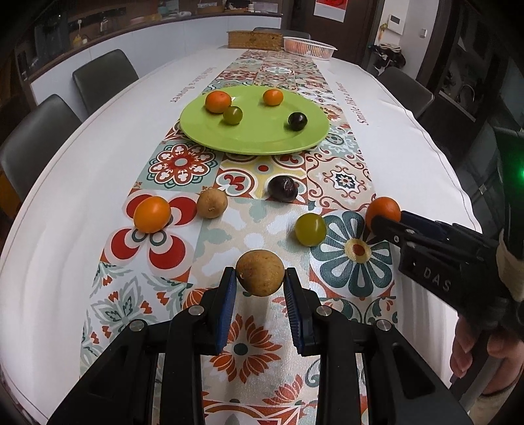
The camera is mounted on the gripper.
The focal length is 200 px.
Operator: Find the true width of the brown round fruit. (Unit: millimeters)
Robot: It measures about 27 millimeters.
